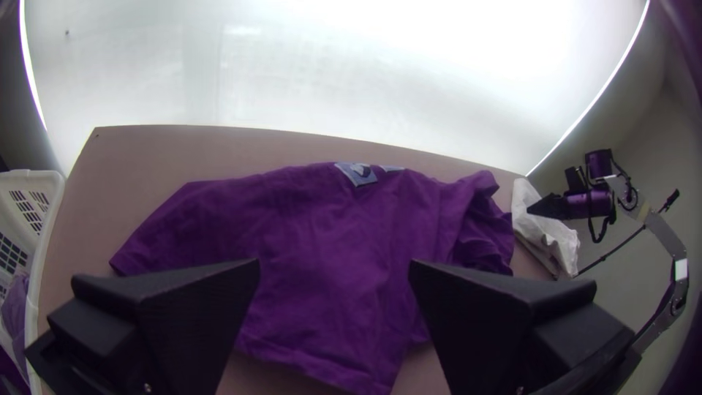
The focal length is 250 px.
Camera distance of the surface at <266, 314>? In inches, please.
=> 9.0 inches
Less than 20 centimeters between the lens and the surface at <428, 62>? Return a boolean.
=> False
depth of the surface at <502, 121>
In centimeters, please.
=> 64.4 centimeters
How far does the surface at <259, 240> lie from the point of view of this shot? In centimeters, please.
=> 28.0 centimeters
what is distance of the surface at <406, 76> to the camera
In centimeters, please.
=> 50.2 centimeters
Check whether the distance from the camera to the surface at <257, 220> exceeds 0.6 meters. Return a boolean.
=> False
